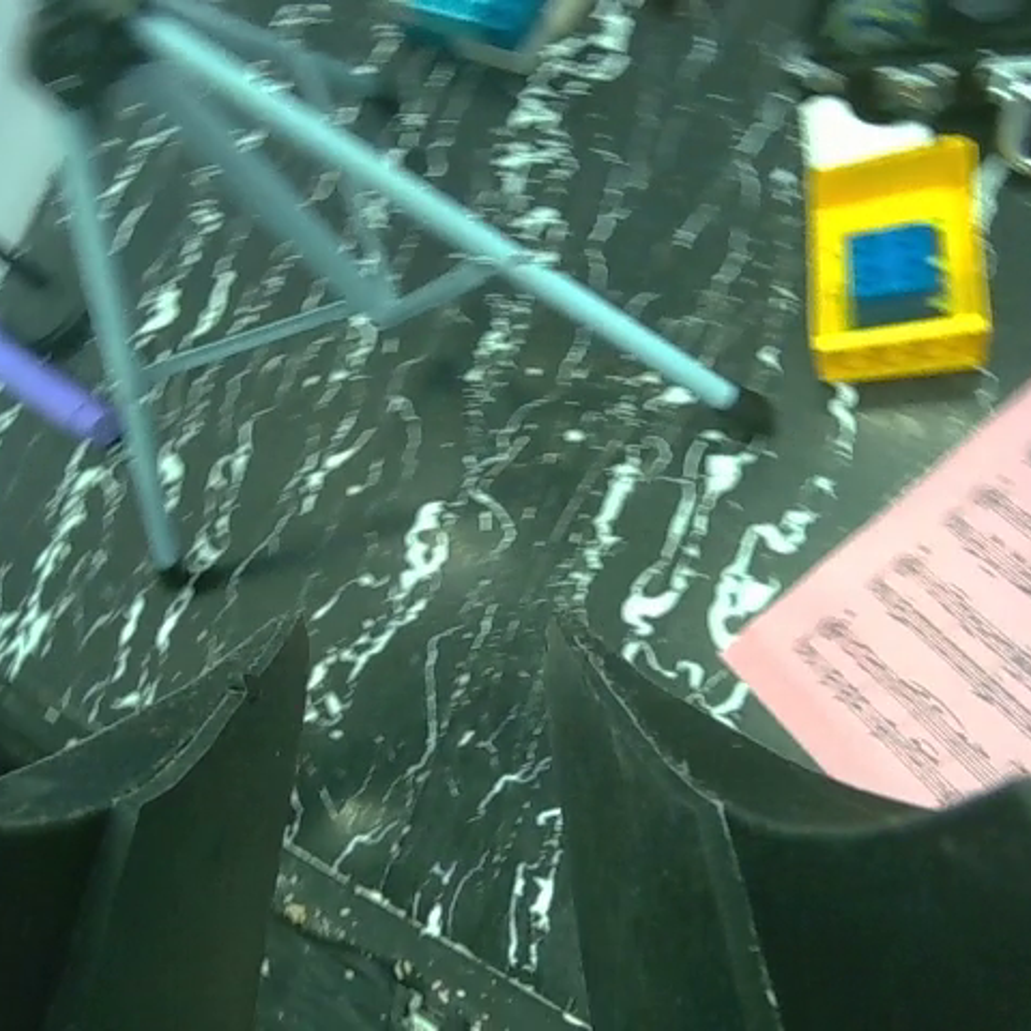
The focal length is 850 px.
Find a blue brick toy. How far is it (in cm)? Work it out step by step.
Location: (896, 280)
Edges: (896, 226), (896, 323)
Span in the image = 323 - 226 = 97 px
Actual span ≈ 4.1 cm
Depth = focal length * actual span / span in the image = 850 * 4.1 / 97 = 35.9 cm
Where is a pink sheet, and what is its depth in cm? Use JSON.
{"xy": [939, 664], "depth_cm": 33.8}
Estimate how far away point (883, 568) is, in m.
0.358
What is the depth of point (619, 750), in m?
0.090
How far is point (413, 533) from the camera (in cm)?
47.5
